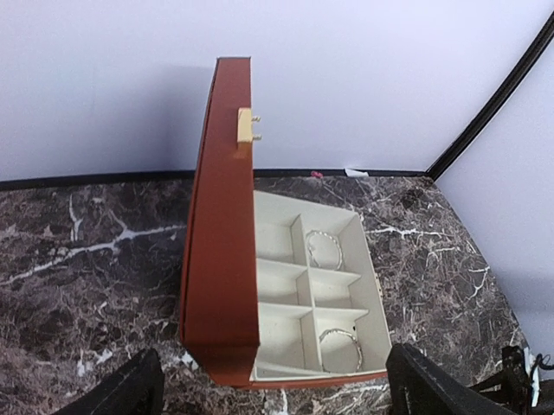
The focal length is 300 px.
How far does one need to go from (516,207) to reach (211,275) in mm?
811

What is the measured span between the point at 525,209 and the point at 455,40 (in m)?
0.47

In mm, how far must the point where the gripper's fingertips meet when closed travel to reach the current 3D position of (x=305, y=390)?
253

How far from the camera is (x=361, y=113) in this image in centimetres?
49.3

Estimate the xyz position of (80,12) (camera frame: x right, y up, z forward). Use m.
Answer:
(-0.189, 0.196, 0.209)

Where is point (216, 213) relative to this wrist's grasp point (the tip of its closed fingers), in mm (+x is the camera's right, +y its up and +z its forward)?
(-25, 52, 35)

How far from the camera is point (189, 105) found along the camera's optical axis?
0.36m

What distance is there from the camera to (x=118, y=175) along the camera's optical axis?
0.39 metres

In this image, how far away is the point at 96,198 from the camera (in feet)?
1.14

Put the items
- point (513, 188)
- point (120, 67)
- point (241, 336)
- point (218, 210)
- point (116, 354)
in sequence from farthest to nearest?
point (513, 188), point (120, 67), point (116, 354), point (218, 210), point (241, 336)

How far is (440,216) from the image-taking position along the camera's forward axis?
0.63 meters

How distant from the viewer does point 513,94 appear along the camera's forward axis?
0.55m

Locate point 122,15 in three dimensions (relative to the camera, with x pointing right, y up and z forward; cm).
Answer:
(-15.1, 19.8, 23.4)

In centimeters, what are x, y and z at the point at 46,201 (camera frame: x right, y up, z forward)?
(-29.1, 1.0, 31.2)

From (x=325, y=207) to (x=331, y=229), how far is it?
0.169 ft

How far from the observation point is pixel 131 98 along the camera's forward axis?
317 mm

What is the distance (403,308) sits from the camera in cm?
41.8

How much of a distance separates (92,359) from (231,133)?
0.26 m

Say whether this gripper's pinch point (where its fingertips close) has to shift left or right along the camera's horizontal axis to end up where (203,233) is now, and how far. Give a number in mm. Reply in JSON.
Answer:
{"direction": "left", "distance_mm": 29}

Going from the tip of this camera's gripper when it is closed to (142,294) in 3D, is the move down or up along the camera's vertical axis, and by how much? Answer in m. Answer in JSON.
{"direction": "down", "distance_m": 0.040}

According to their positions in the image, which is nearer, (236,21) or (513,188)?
(236,21)

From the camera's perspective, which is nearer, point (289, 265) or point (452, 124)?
point (289, 265)

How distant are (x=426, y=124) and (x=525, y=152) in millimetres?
300

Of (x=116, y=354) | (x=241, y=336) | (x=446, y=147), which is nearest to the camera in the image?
(x=241, y=336)

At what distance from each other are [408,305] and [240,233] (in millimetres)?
409

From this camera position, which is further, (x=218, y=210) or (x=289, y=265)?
(x=289, y=265)

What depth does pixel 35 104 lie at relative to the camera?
0.848ft
